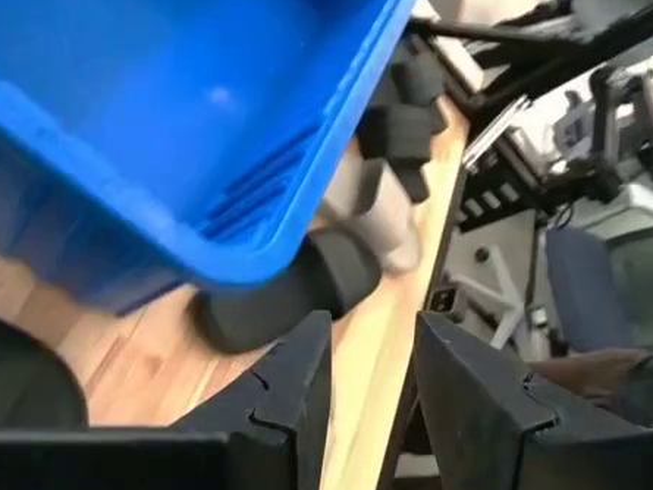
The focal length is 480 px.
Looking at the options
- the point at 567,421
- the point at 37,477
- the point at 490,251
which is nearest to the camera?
the point at 37,477

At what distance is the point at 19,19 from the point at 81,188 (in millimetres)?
301

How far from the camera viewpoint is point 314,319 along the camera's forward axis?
9.8 cm

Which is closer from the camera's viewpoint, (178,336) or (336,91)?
(336,91)

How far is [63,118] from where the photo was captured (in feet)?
1.366

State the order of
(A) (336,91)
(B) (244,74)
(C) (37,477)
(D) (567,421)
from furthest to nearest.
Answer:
(B) (244,74) > (A) (336,91) > (D) (567,421) > (C) (37,477)

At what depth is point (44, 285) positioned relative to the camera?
368 mm

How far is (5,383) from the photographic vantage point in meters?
0.308

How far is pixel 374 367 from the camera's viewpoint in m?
0.563

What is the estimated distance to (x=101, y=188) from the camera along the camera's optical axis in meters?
0.223

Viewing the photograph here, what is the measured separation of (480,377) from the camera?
2.80 inches

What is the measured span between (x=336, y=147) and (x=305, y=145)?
0.069 ft

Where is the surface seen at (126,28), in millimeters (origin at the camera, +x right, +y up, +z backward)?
(-198, 215, -479)

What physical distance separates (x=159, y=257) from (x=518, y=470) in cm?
21.3

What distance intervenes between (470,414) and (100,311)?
376 mm

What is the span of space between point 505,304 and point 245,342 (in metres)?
1.933

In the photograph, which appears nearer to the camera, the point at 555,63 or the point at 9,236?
the point at 9,236

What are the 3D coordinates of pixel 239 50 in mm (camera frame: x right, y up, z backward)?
(-102, 229, -567)

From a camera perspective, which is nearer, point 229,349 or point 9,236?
point 9,236

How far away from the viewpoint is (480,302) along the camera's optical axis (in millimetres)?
2181

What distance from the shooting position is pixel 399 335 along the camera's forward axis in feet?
1.986

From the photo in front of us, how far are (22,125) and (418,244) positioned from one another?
502 millimetres

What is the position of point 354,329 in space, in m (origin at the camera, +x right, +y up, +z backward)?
(0.033, -0.099, -0.557)
